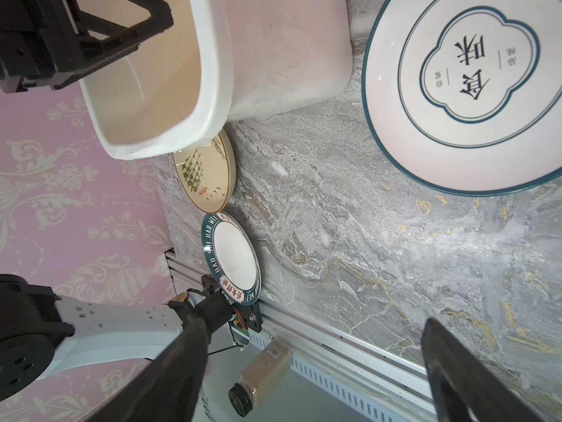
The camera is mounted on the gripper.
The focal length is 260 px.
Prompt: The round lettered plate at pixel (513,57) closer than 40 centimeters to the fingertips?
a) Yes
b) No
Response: a)

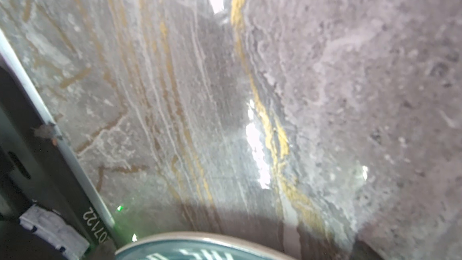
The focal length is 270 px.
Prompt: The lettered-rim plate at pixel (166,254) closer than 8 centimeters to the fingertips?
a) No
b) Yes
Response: b)

